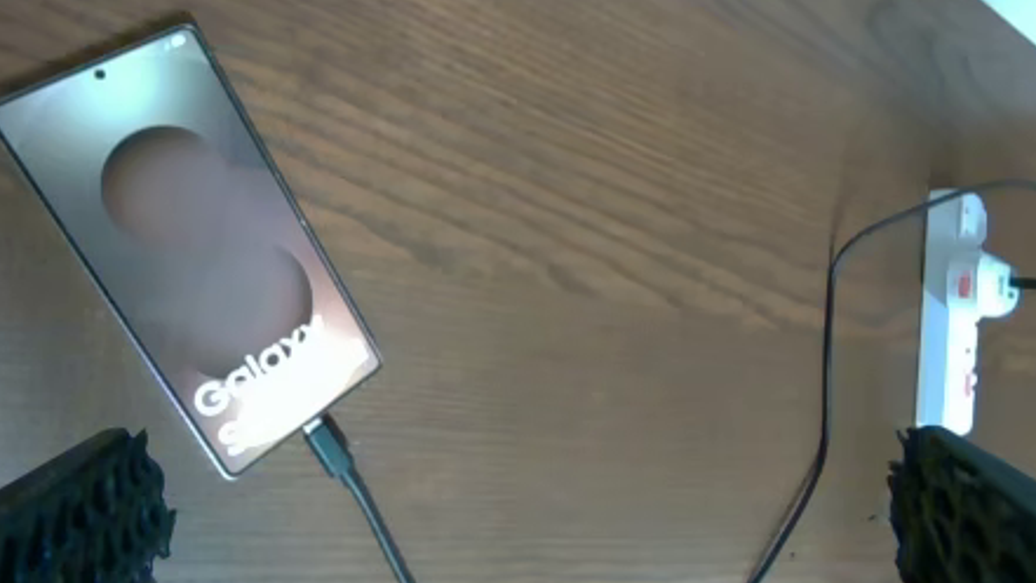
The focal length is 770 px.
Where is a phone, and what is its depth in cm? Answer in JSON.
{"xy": [132, 142], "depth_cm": 27.8}
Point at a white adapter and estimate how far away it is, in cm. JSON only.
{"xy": [969, 276], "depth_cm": 60.6}
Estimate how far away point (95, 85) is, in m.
0.27
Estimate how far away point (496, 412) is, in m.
0.38
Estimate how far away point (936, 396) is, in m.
0.63
